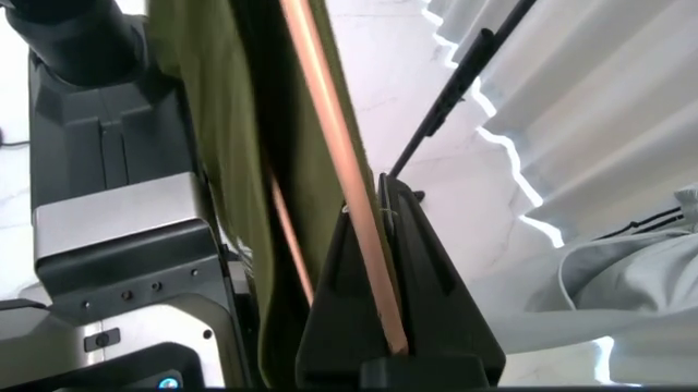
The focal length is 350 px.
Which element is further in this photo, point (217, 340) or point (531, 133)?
point (531, 133)

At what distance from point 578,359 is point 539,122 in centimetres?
86.8

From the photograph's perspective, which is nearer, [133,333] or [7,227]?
[133,333]

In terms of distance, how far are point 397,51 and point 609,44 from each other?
0.810m

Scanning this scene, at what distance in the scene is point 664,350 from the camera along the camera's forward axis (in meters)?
1.052

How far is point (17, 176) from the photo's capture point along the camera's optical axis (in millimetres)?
970

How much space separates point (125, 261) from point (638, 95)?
51.01 inches

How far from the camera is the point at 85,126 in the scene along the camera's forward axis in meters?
0.349

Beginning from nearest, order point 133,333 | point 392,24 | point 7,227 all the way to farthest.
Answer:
point 133,333 < point 7,227 < point 392,24

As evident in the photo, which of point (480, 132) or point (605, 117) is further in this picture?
point (480, 132)

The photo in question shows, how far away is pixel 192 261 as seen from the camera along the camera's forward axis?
337 mm

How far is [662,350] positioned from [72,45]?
5.082ft

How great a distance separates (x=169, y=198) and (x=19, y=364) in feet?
0.538

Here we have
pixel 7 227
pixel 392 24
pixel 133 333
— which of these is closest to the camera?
pixel 133 333

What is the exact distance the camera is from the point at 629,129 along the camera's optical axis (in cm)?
104.3

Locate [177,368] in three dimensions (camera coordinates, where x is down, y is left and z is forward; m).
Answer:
(0.152, 0.149, 0.300)

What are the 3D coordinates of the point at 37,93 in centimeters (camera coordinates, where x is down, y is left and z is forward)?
(-10.3, 31.9, 35.3)

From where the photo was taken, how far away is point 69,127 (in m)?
0.347

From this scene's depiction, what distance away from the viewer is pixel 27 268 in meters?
0.873

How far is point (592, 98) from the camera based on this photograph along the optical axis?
1.136 metres

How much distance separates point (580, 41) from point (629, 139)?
34.4 cm

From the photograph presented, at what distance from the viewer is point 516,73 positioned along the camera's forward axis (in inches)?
55.03

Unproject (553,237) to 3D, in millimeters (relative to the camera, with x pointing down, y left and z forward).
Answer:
(171, -790, 1352)
